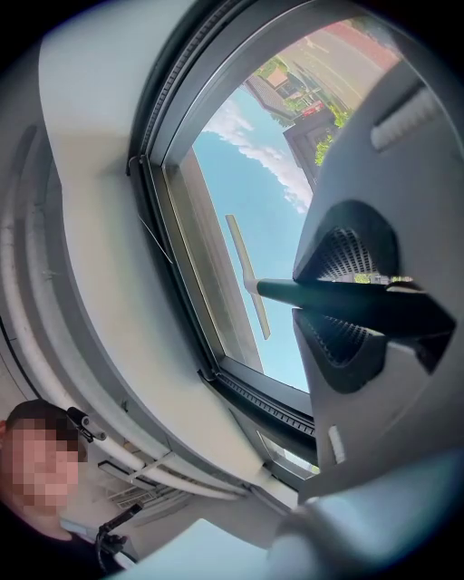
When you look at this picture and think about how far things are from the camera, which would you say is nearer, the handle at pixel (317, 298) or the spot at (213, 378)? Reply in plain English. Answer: Measured from the camera, the closer of the handle at pixel (317, 298) and the spot at (213, 378) is the handle at pixel (317, 298).
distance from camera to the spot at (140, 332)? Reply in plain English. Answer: The image puts the spot at (140, 332) at a depth of 0.395 m.
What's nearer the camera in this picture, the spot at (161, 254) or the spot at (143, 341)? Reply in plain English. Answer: Between the spot at (161, 254) and the spot at (143, 341), the one more in the foreground is the spot at (161, 254).
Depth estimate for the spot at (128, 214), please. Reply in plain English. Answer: The z-distance from the camera to the spot at (128, 214) is 0.371 m.
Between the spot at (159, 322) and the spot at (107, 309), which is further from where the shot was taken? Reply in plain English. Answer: Out of the spot at (107, 309) and the spot at (159, 322), the one further from the camera is the spot at (159, 322).
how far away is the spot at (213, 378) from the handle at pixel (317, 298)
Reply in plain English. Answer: The straight-line distance between the handle at pixel (317, 298) and the spot at (213, 378) is 0.452 m.
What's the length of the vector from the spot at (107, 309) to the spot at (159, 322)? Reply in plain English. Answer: The straight-line distance between the spot at (107, 309) and the spot at (159, 322) is 0.171 m.
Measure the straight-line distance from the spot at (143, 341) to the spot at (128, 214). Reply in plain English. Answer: The actual distance between the spot at (143, 341) and the spot at (128, 214) is close to 0.433 m.
